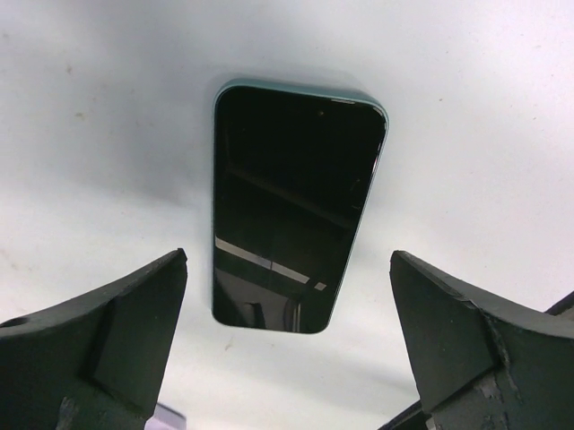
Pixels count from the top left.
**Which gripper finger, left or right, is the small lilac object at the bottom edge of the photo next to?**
The left one

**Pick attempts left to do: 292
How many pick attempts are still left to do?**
There are 292 pick attempts left to do.

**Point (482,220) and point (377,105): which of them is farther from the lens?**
Point (482,220)

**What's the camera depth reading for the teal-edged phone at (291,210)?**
Roughly 165 millimetres

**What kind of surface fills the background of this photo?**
It is a pale, whitish flat surface with a few small specks.

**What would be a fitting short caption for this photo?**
Phone between two gripper fingers

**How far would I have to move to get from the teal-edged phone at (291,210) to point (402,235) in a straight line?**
Roughly 63 millimetres

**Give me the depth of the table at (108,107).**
Roughly 146 millimetres

